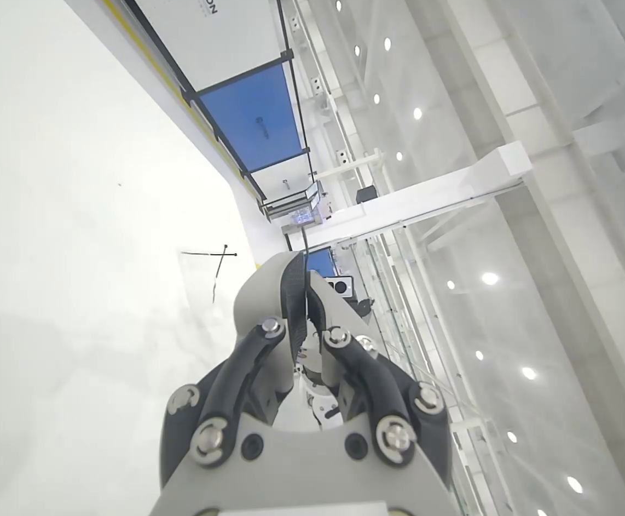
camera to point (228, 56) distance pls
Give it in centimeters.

approx. 193.1cm

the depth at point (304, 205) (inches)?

approx. 156.8in

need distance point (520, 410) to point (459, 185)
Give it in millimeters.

approx. 3093mm

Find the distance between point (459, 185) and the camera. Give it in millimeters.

approx. 2876mm

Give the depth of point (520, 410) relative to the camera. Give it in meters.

approx. 3.274m

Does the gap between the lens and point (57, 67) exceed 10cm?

yes

